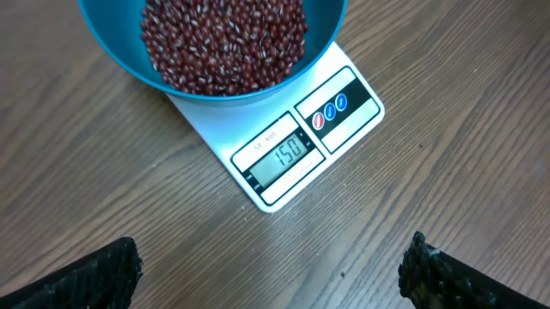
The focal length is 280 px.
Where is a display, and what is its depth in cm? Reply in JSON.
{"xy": [290, 150], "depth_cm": 24.9}
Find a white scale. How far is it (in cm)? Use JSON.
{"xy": [278, 138], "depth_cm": 24.6}
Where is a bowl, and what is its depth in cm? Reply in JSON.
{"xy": [113, 17], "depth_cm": 19.1}
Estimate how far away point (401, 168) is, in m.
0.275
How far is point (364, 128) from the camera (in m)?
0.262
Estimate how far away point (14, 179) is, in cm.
23.6
